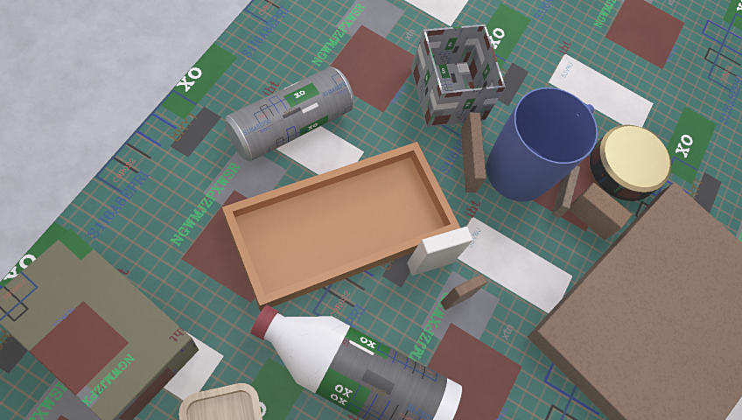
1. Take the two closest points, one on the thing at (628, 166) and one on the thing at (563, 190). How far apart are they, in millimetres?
27
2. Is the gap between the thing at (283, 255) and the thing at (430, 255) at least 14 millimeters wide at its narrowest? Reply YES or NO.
NO
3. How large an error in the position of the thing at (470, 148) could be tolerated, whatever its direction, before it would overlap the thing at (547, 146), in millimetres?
11
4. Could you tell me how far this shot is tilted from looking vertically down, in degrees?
24
